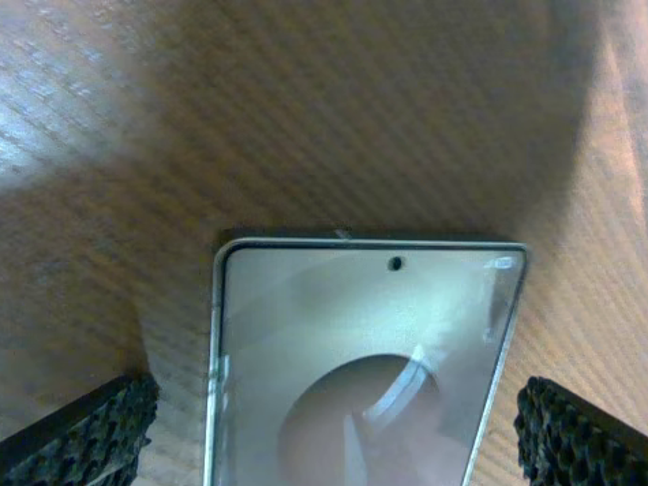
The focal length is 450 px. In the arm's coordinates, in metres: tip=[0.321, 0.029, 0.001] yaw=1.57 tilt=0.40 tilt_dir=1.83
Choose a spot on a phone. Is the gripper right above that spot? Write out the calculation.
Phone: at (362, 322)
Where the gripper would land: (307, 364)
Offset right in the picture ~ 0.014 m
Offset up in the picture ~ 0.009 m
Picture right, in the arm's axes = (cos(yaw), sin(yaw)) = (cos(1.57), sin(1.57)) = (0.001, 1.000)
Picture up, in the arm's axes = (-sin(yaw), cos(yaw)) = (-1.000, 0.001)
Move = offset right * picture right + offset up * picture up = 0.014 * (0.001, 1.000) + 0.009 * (-1.000, 0.001) = (-0.009, 0.014) m
Goal = tip + move = (0.321, 0.029) + (-0.009, 0.014) = (0.312, 0.043) m
Length of the move = sqrt((-0.009)**2 + 0.014**2) = 0.017 m
Lined up (within 0.02 m)? 0.017 < 0.02, so yes
